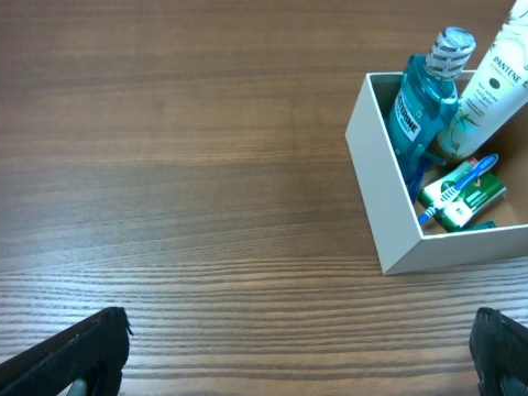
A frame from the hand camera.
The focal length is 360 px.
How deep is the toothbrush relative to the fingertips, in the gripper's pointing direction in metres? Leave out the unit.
0.308
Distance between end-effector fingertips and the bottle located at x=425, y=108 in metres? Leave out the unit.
0.283
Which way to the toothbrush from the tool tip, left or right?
right
